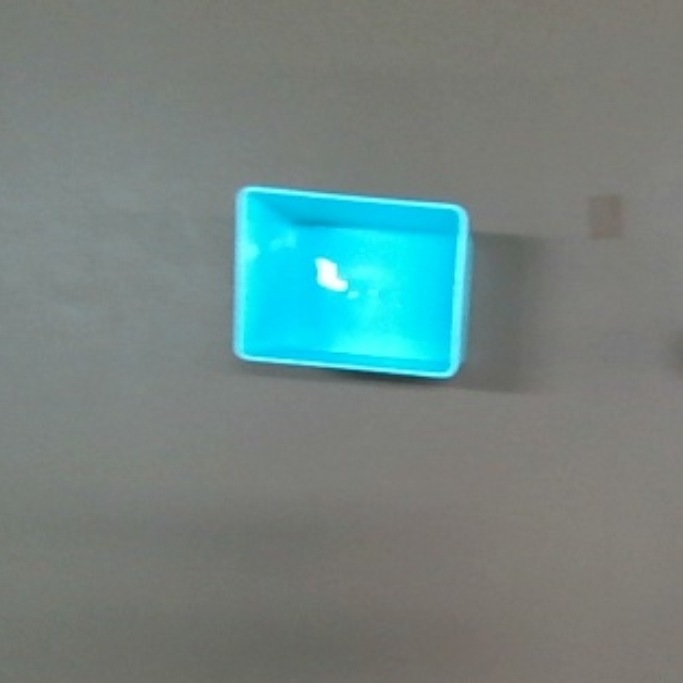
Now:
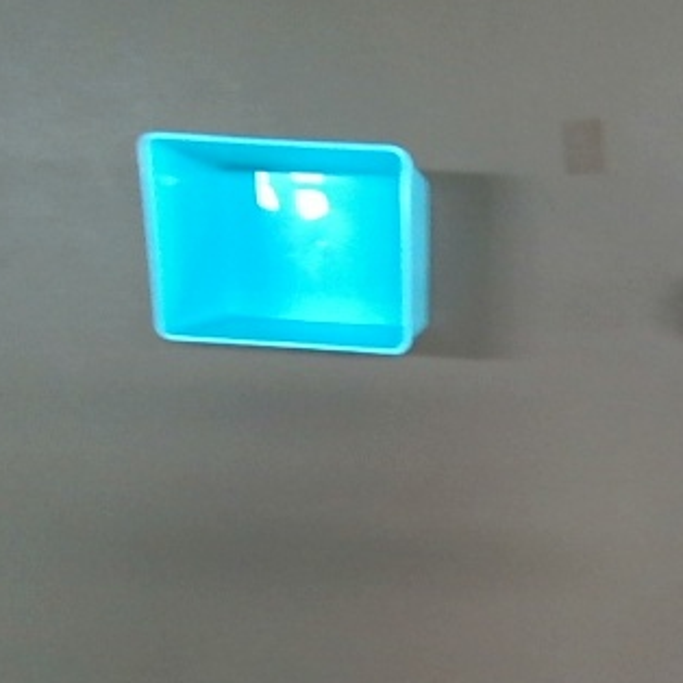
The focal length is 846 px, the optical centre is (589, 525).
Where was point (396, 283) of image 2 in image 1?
[440, 325]
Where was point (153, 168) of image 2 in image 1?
[247, 216]
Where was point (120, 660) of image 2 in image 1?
[156, 663]
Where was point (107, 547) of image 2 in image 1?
[156, 554]
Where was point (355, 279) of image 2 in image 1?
[405, 321]
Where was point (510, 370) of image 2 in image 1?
[534, 403]
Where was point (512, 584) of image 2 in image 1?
[527, 595]
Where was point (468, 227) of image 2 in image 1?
[505, 279]
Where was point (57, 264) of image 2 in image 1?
[141, 299]
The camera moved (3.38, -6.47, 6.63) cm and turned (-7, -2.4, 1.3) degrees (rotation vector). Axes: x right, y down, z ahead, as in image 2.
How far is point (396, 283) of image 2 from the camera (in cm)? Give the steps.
In image 1: (440, 325)
Lens distortion: small
With the camera's turn undone = (440, 325) rotated by (7, 2.4, -1.3) degrees = (466, 217)
Parallax in x = 466 − 396 = 70 px
Pixels from centre = 466 − 589 = -123 px
Depth = (focal length × move right − pixels from centre × move ahead) / parallax = (846 × 3.38 − (-123) × 6.63) / 70 = (2859.48 − (-815.49)) / 70 = 3674.97 / 70 = 52.5 cm
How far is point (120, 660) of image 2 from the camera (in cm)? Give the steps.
In image 1: (156, 663)
Lens distortion: small
With the camera's turn undone = (156, 663) rotated by (7, 2.4, -1.3) degrees = (207, 566)
Parallax in y = 566 − 660 = -94 px
Pixels from centre = 566 − 525 = 41 px
Depth = (focal length × move down − pixels from centre × move ahead) / parallax = (846 × (-6.47) − 41 × 6.63) / (-94) = (-5473.62 − 271.83) / (-94) = -5745.45 / (-94) = 61.1 cm
